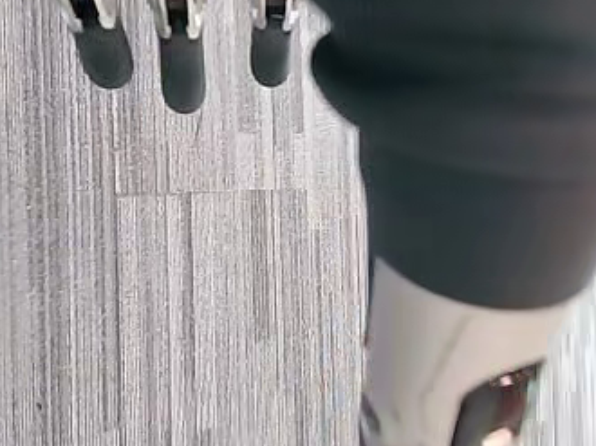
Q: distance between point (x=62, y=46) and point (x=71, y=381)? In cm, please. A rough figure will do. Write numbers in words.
Thirty-seven centimetres
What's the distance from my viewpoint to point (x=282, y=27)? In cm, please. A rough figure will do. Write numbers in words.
Sixteen centimetres
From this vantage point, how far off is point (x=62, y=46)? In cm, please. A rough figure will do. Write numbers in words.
Fifty-eight centimetres
